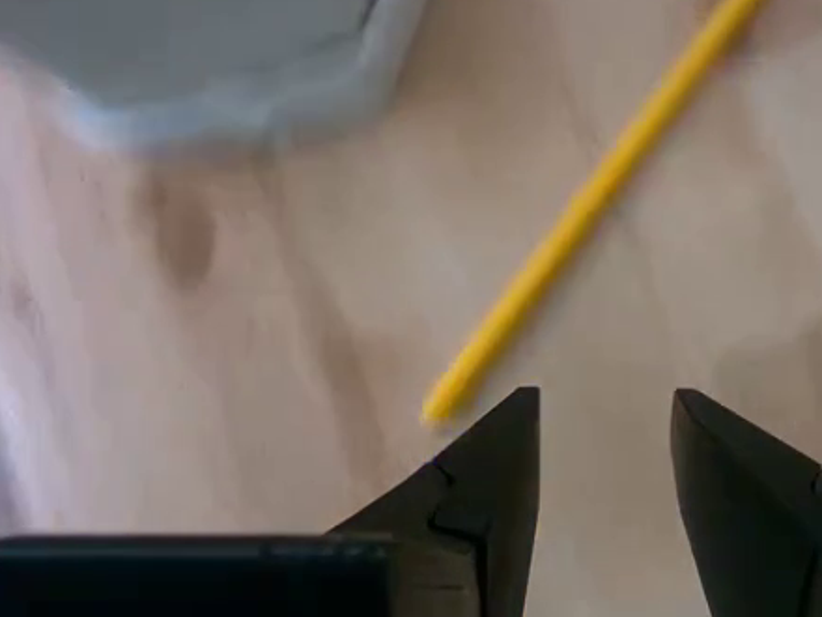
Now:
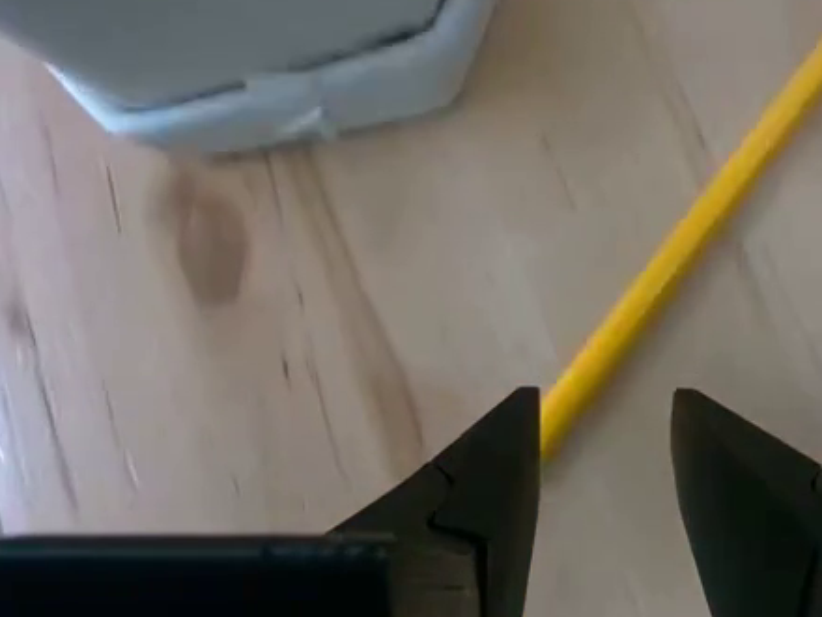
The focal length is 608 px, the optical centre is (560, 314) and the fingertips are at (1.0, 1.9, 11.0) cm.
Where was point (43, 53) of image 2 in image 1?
[39, 63]
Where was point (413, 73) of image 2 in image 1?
[347, 78]
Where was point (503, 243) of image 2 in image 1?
[429, 224]
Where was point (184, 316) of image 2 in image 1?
[164, 301]
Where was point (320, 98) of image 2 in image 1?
[266, 104]
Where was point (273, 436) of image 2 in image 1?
[242, 399]
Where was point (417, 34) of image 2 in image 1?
[346, 41]
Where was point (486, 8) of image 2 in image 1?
[408, 19]
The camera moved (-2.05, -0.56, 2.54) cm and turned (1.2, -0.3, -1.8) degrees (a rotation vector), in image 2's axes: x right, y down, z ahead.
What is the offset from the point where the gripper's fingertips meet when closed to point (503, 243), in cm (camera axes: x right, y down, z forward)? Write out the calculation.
Match in image 1: (429, 224)
Lens distortion: small
Without the rotation = (429, 224) rotated by (-1.2, 0.3, 1.8) degrees = (435, 233)
Shift in x = 435 − 503 = -68 px
Pixels from centre = 435 − 560 = -125 px
Depth = (focal length × move right − pixels from centre × move ahead) ÷ shift = (608 × (-2.05) − (-125) × 2.54) ÷ (-68) = (-1246.4 − (-317.5)) ÷ (-68) = -928.9 ÷ (-68) = 13.7 cm
Right of the camera = (x − centre x) × depth ÷ focal length = (503 − 560) × 13.7 ÷ 608 = -1.3 cm
Down from the camera = (y − centre y) × depth ÷ focal length = (243 − 314) × 13.7 ÷ 608 = -1.6 cm
Offset = (right, down, depth) − fingertips = (-1.3, -1.6, 13.7) − (1.0, 1.9, 11.0) = (-2.3, -3.5, 2.7) cm
Between the fingers? no
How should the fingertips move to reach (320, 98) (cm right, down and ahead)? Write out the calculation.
Match in image 1: (266, 104)
Lens distortion: small
Without the rotation = (266, 104) rotated by (-1.2, 0.3, 1.8) degrees = (278, 110)
Shift in x = 278 − 320 = -42 px
Pixels from centre = 278 − 560 = -282 px
Depth = (focal length × move right − pixels from centre × move ahead) ÷ shift = (608 × (-2.05) − (-282) × 2.54) ÷ (-42) = (-1246.4 − (-716.28)) ÷ (-42) = -530.12 ÷ (-42) = 12.6 cm
Right of the camera = (x − centre x) × depth ÷ focal length = (320 − 560) × 12.6 ÷ 608 = -5.0 cm
Down from the camera = (y − centre y) × depth ÷ focal length = (98 − 314) × 12.6 ÷ 608 = -4.5 cm
Offset = (right, down, depth) − fingertips = (-5.0, -4.5, 12.6) − (1.0, 1.9, 11.0) = (-6.0, -6.4, 1.6) cm
Between the fingers? no
